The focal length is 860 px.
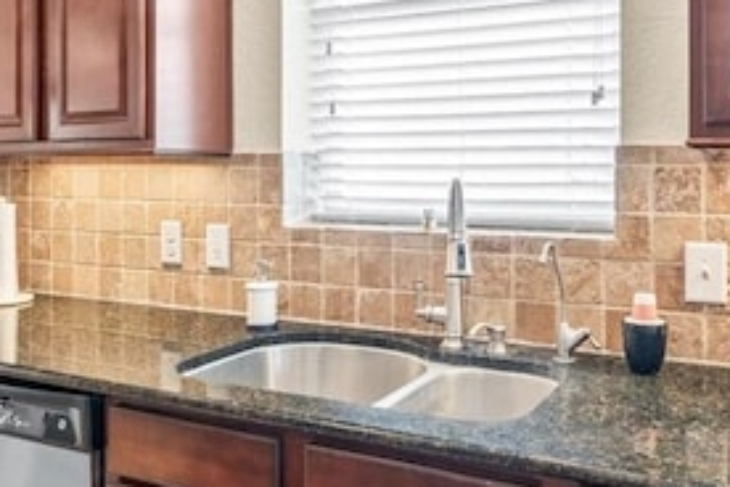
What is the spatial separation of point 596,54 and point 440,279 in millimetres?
651

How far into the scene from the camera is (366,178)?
2.32 meters

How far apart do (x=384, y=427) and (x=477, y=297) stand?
69cm

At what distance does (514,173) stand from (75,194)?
4.64 ft

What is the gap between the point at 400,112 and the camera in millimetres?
2252

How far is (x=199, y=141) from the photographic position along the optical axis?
7.41ft

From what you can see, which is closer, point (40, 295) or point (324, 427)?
point (324, 427)

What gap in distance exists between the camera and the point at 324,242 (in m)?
2.25

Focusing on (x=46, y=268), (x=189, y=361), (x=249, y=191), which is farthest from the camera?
(x=46, y=268)

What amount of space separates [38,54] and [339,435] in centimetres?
143

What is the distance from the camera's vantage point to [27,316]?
2.44m

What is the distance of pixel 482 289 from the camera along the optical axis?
2.04 metres

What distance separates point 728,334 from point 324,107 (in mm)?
1184

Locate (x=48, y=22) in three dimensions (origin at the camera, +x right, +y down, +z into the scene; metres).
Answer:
(-0.84, -0.59, 2.25)

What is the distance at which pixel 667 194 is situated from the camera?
1.81m

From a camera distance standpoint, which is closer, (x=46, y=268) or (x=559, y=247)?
(x=559, y=247)

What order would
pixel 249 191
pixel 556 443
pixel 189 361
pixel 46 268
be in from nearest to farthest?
pixel 556 443
pixel 189 361
pixel 249 191
pixel 46 268

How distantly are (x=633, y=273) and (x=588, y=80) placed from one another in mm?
469

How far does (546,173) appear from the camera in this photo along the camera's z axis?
2.06m

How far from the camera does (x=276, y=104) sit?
2.31 metres

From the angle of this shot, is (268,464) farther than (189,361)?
No

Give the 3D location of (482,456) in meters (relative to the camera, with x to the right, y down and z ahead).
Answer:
(0.18, 0.32, 1.32)

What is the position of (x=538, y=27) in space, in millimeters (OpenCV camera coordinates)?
(422, -527, 2039)
